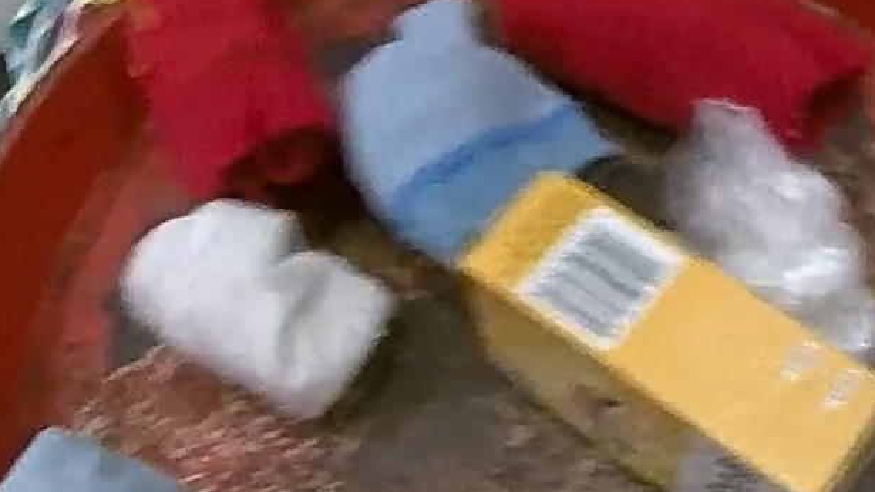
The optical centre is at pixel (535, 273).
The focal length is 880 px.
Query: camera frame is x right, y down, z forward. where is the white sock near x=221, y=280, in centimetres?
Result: (-6.9, -0.5, 19.1)
